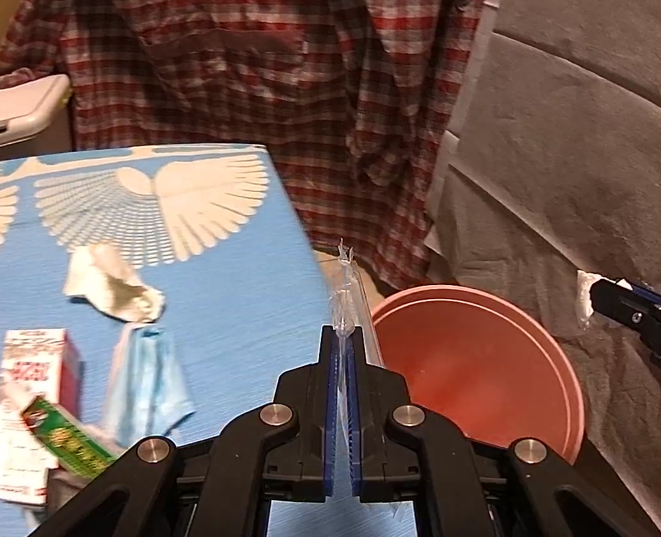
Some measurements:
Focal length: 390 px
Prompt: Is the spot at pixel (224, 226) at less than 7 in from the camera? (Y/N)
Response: N

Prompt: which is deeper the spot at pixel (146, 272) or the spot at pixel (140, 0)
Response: the spot at pixel (140, 0)

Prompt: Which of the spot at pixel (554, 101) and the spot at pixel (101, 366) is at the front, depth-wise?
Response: the spot at pixel (101, 366)

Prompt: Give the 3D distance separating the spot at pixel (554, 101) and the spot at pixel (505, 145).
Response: 3.5 in

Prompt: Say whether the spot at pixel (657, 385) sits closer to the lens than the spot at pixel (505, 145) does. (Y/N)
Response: Y

